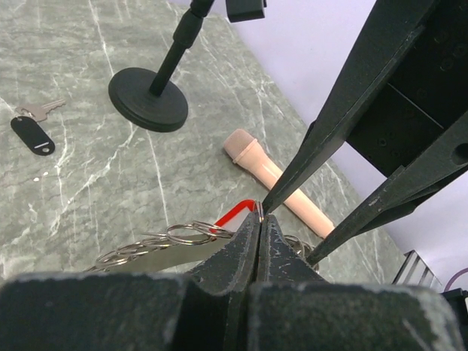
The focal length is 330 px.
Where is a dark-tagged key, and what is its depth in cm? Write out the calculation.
Position in the image: (25, 127)
Endpoints: (17, 117), (48, 153)
Size in the image = √((48 − 17)² + (153 − 117)²) = 48 px
Actual size ≈ 4.8 cm
Distance = focal length × actual size / size in the image = 330 × 4.8 / 48 = 33.0 cm
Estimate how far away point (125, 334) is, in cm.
3.0
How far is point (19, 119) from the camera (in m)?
0.329
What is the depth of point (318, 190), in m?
0.610
